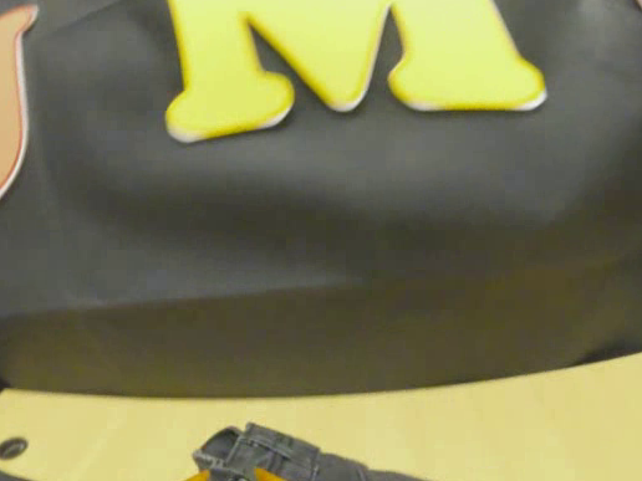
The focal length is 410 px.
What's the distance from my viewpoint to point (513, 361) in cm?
48.3 cm
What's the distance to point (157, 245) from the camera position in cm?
42.8 cm
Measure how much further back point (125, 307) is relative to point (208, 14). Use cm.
6.6 cm
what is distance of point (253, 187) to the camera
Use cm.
41.3 cm
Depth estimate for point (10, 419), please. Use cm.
38.9 cm
